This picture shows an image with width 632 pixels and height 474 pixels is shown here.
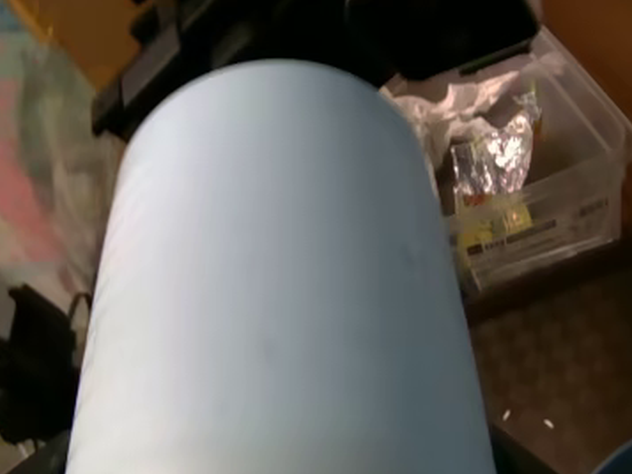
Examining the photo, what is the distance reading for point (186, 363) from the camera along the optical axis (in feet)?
0.230

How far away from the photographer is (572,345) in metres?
0.375

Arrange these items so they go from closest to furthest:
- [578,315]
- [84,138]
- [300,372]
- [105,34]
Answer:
[300,372], [578,315], [105,34], [84,138]

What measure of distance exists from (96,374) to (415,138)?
74 millimetres

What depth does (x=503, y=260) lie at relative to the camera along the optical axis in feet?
1.306

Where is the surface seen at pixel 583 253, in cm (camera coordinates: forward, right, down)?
(40.6, 17.9, 1.2)

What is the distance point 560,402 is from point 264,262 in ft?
1.088

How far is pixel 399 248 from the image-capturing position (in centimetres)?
8.8

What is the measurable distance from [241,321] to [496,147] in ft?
1.406

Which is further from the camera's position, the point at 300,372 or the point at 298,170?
the point at 298,170

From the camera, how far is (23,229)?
99.1 centimetres

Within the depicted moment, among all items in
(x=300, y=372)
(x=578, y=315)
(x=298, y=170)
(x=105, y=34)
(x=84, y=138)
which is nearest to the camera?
(x=300, y=372)

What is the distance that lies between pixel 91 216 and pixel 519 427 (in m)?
0.855

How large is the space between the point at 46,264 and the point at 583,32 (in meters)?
0.932

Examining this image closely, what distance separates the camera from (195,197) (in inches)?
3.52

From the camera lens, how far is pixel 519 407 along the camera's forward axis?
36.3 centimetres

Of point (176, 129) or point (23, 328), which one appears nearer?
point (176, 129)

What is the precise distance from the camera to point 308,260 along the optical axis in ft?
0.263

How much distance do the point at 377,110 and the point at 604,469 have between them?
0.250 metres

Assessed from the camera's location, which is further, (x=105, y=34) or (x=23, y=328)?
(x=105, y=34)

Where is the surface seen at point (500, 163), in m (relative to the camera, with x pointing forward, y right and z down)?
(0.459, 0.140, -0.056)

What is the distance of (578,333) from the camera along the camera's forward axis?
0.379 metres

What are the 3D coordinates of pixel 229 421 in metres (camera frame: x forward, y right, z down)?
(0.065, -0.010, 0.021)
